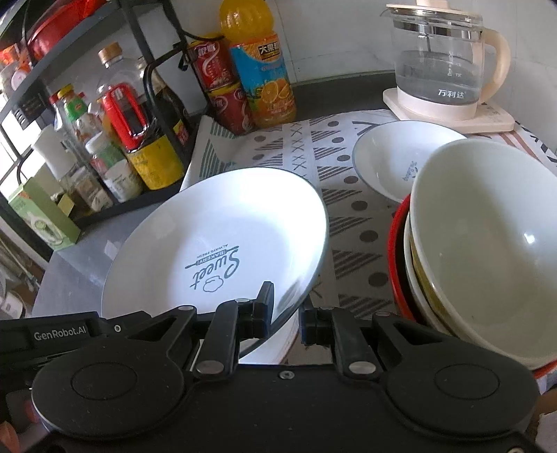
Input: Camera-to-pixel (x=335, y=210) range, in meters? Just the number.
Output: 0.286
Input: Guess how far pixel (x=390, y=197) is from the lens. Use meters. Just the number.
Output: 0.248
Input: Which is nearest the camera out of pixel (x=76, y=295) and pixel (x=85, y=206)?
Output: pixel (x=76, y=295)
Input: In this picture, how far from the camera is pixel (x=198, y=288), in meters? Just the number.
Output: 0.190
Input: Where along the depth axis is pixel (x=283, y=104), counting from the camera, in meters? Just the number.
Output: 0.406
